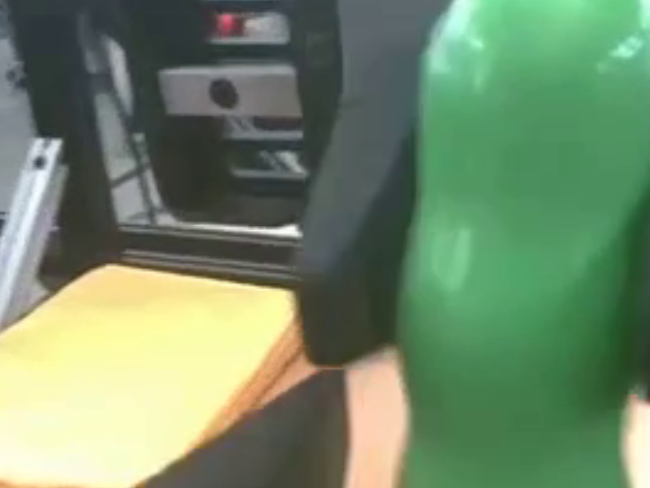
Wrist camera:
Determine whether the surface at [459, 296] is positioned farther from the camera than the surface at [28, 25].
Answer: nope
What's the camera depth reading for the surface at [478, 417]? No need to be exact.
Answer: The surface at [478, 417] sits 8 centimetres from the camera.
Does the surface at [643, 176] lie beyond 5 centimetres of the camera?
Answer: yep
What distance separates the surface at [643, 176] from the surface at [478, 417]? No need to be exact.
Answer: Measured point to point, the surface at [643, 176] and the surface at [478, 417] are 3 centimetres apart.
Is the surface at [451, 85] more than 10 centimetres from where the picture was taken?
Answer: nope
How far into the scene is the surface at [237, 432], counting from the camera? No need to be exact.
Answer: The range from the camera to the surface at [237, 432] is 9 centimetres.
How far is the surface at [385, 296] from me, looking through this camera? No need to be exact.
Answer: The surface at [385, 296] lies at roughly 9 centimetres from the camera.
